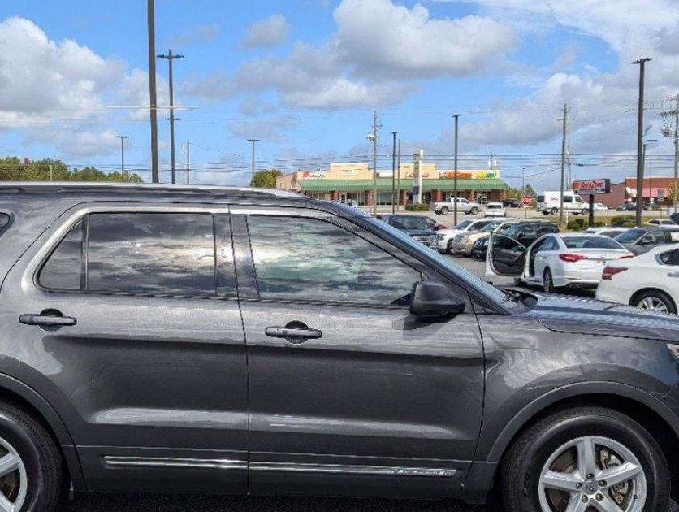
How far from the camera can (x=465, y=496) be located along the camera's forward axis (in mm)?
3884

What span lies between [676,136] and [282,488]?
287 ft

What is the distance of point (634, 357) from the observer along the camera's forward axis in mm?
3989

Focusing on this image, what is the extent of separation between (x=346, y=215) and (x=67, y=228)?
1356 millimetres

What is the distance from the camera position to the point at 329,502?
4.58m

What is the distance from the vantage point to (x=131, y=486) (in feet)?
12.2

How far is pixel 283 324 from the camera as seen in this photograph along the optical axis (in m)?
3.75

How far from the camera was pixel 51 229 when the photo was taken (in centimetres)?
389

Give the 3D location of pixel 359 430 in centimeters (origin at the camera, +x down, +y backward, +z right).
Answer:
(78, -375, 9)

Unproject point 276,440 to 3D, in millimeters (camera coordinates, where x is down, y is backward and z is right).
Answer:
(822, -3698, -281)

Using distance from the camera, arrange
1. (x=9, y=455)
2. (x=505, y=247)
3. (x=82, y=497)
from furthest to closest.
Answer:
(x=505, y=247) > (x=82, y=497) > (x=9, y=455)

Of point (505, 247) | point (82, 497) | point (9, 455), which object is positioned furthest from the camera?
point (505, 247)

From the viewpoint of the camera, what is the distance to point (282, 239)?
13.1 feet

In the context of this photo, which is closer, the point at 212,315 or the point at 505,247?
the point at 212,315

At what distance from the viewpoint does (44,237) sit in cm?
387

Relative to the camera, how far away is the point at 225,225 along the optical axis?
157 inches

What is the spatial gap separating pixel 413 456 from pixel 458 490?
27 cm

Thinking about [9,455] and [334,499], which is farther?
[334,499]

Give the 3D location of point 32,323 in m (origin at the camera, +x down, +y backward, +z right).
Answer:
(0.31, -3.67, -1.40)

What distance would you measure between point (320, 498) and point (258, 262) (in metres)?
1.54

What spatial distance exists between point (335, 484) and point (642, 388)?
146cm

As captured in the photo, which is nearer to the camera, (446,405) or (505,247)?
(446,405)

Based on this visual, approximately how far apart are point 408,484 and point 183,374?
3.72 feet
